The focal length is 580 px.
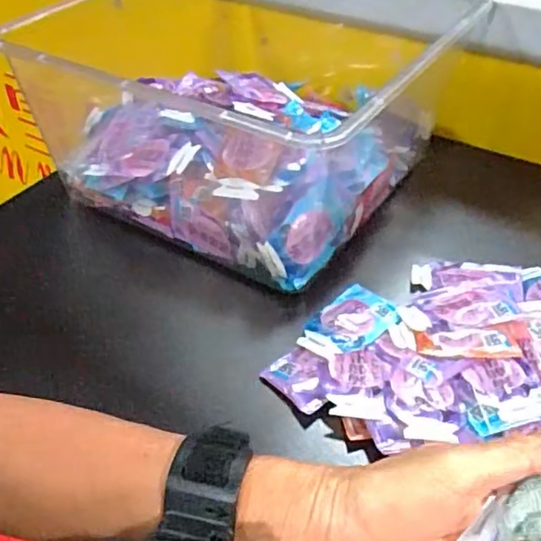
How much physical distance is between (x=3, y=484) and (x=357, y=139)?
1.122 ft

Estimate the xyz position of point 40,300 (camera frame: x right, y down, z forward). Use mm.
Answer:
(-188, 25, 466)

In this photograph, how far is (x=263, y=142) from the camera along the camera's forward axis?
425mm

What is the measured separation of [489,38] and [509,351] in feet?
0.95

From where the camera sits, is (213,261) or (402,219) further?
(402,219)

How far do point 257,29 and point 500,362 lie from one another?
0.46 m

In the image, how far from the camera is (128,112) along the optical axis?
50.3cm

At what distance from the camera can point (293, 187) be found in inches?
16.41

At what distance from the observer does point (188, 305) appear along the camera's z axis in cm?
44.7

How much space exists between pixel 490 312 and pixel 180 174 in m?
0.25

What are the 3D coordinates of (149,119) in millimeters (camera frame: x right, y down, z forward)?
(-101, -125, 485)

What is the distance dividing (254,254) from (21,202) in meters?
0.23

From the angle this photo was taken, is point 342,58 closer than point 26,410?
No

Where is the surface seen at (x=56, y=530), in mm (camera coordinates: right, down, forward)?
(-106, 129, 277)

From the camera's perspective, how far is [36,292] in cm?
46.9

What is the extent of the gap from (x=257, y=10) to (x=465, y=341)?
437mm

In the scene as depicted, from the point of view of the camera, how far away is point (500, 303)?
0.42 m

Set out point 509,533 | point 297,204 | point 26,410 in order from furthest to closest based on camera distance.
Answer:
point 297,204
point 26,410
point 509,533

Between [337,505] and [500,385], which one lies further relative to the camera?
[500,385]

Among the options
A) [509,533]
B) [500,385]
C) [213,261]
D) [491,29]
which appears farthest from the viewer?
[491,29]

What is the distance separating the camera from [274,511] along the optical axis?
0.27 meters

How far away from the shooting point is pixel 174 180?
45.3 cm

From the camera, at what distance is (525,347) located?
38.9 cm
